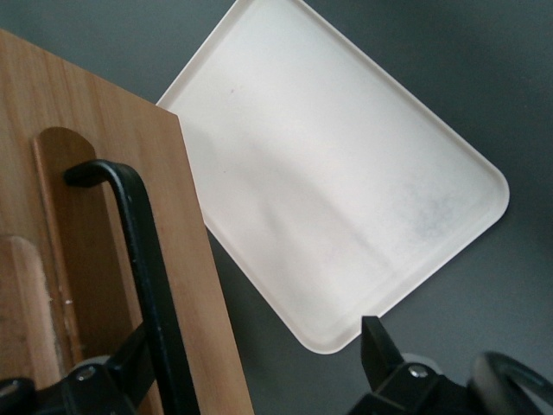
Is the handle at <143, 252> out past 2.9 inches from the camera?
yes

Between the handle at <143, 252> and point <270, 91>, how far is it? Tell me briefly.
About 12.5 inches, straight-line.

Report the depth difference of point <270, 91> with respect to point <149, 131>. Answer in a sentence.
My estimate is 6.9 inches.

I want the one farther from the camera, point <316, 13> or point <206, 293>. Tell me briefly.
Probably point <316, 13>.

